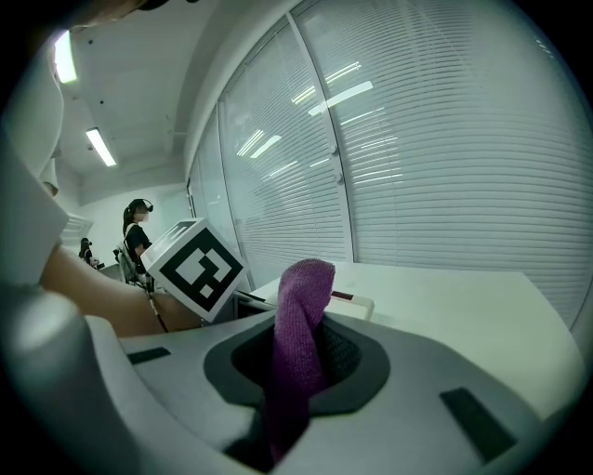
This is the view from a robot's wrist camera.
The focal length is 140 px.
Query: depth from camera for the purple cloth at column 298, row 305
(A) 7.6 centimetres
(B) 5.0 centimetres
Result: A
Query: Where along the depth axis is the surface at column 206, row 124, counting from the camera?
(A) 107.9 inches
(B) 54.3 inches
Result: B
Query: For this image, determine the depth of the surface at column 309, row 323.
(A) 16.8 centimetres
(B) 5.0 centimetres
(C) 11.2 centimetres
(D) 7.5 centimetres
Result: D
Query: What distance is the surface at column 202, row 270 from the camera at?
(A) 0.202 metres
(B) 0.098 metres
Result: B
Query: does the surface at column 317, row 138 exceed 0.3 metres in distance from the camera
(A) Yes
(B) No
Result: A
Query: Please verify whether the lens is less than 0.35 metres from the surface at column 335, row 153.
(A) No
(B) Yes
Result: A
